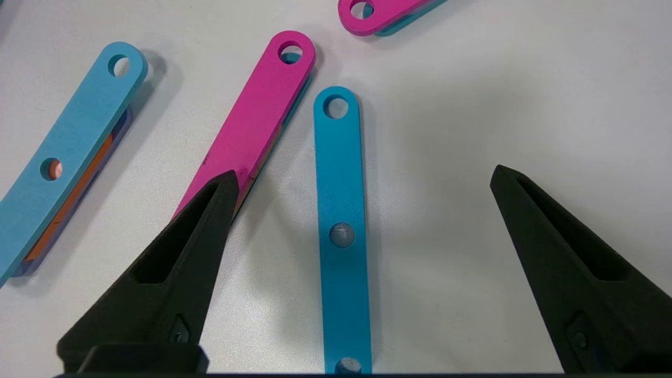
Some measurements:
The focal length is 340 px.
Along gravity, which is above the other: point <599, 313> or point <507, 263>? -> Point <599, 313>.
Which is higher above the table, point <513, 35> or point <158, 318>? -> Point <158, 318>.
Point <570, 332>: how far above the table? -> About 2 inches.
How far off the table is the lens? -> About 5 inches.
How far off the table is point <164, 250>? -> About 2 inches.
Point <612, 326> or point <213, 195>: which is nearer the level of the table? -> Point <213, 195>.
